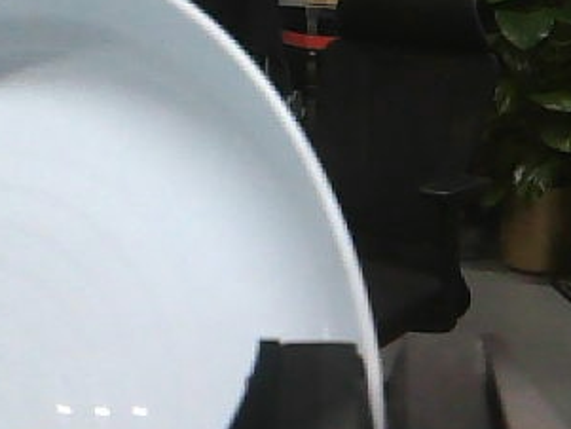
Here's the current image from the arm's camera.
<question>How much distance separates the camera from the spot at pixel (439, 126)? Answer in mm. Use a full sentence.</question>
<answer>The spot at pixel (439, 126) sits 2082 mm from the camera.</answer>
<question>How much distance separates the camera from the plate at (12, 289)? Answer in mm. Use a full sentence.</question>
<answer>The plate at (12, 289) sits 169 mm from the camera.</answer>
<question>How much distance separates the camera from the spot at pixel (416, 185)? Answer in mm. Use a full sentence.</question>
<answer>The spot at pixel (416, 185) sits 2106 mm from the camera.</answer>
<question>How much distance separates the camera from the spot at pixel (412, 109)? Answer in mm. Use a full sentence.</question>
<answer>The spot at pixel (412, 109) sits 2125 mm from the camera.</answer>
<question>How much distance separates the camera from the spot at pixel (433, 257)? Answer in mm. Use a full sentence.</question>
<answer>The spot at pixel (433, 257) sits 2116 mm from the camera.</answer>
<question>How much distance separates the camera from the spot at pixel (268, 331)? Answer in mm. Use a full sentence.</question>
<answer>The spot at pixel (268, 331) sits 150 mm from the camera.</answer>
